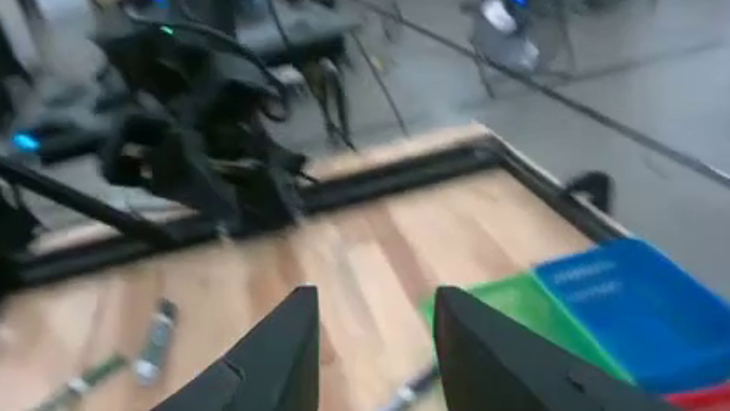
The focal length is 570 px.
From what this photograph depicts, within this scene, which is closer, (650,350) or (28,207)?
(650,350)

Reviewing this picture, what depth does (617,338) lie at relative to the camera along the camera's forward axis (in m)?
0.536

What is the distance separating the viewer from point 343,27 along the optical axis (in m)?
1.223

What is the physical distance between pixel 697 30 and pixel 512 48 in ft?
4.072

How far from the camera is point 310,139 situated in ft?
9.734

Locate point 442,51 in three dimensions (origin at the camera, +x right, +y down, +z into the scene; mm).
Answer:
(537, -1092, 4084)

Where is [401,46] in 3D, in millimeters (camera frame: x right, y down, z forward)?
(267, -1195, 4303)

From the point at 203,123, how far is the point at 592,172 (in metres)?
0.494

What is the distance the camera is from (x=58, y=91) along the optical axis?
4.414 feet

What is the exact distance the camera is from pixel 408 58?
404.0 cm

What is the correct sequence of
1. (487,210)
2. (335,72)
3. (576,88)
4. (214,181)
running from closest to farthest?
(214,181) → (487,210) → (335,72) → (576,88)

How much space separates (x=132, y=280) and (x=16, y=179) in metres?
0.190

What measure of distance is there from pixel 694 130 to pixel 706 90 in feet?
1.605

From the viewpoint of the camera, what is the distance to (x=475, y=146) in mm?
896

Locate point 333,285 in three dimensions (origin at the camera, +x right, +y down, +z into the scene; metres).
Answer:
(-0.038, 0.094, 0.663)

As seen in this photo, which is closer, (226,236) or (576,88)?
(226,236)

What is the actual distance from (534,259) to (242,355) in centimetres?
62.1

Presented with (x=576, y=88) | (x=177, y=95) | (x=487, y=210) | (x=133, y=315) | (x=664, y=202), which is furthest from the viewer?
(x=576, y=88)

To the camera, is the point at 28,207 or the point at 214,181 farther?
the point at 28,207

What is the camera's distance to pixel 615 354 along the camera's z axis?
0.519 meters

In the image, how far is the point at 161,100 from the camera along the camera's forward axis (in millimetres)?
488

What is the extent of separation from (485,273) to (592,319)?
125 mm

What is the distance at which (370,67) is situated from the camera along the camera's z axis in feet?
13.256
